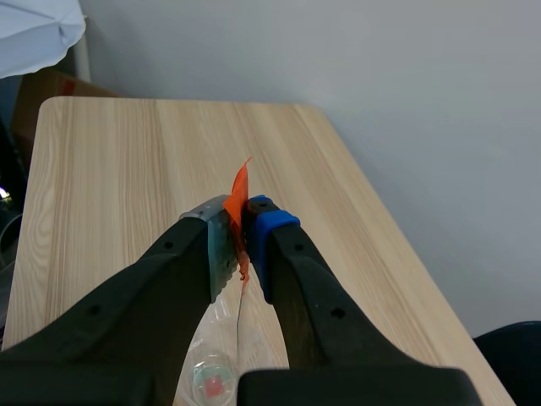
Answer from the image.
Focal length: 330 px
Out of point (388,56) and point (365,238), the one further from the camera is point (388,56).
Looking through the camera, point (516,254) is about 93.0 cm away.
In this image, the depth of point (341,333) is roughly 6.0 cm.
